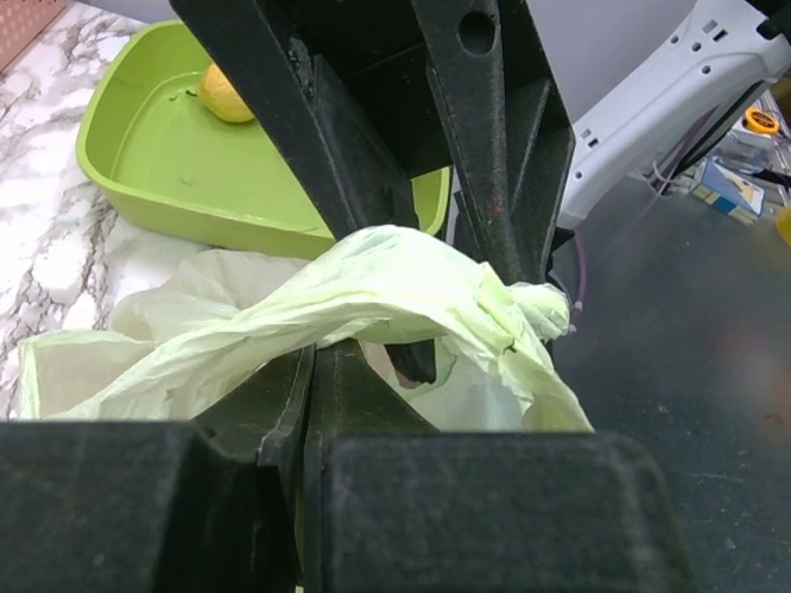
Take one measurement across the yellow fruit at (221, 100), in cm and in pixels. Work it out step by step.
Physical span ~ 6.4 cm
Endpoints: (202, 74), (237, 121)
Span in the image = sqrt((237 - 202)**2 + (121 - 74)**2) = 59 px
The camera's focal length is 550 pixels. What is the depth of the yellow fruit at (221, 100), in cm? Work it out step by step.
Distance = focal length * physical span / span in the image = 550 * 6.4 / 59 = 59.7 cm
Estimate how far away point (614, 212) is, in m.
0.71
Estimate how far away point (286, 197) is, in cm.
60.6
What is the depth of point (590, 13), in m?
0.66
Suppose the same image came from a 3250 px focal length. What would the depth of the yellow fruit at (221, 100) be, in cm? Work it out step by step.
Distance = focal length * physical span / span in the image = 3250 * 6.4 / 59 = 352.5 cm
